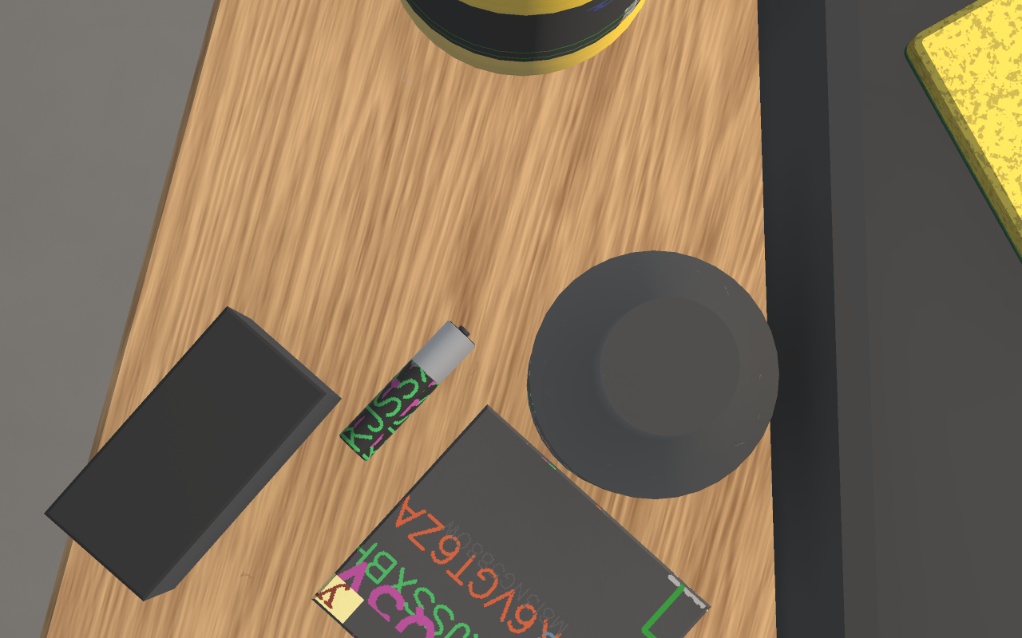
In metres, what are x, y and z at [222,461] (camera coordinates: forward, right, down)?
(0.985, -0.073, 0.036)

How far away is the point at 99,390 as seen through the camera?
1.913 m

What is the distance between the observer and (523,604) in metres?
1.053

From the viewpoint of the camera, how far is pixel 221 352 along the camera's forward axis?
3.236 feet

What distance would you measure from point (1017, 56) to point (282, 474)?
0.758ft

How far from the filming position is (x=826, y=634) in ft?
2.979

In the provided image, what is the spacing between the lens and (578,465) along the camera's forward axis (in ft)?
3.079

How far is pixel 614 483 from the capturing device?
937 mm

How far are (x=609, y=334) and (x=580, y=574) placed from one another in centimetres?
21.1

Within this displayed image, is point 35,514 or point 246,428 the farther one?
point 35,514

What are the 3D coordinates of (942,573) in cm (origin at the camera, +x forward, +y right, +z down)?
(107.6, 11.9, 7.0)

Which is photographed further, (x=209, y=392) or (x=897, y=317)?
(x=897, y=317)

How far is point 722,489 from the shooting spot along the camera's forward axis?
1080mm

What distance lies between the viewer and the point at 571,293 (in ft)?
3.079

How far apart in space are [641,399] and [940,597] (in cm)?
25.1

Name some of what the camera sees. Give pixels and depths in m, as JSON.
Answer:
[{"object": "bottle", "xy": [652, 376], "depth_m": 0.850}, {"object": "box", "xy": [504, 557], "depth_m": 1.054}]

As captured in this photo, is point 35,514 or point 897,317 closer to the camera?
point 897,317

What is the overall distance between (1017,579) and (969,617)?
0.017 metres
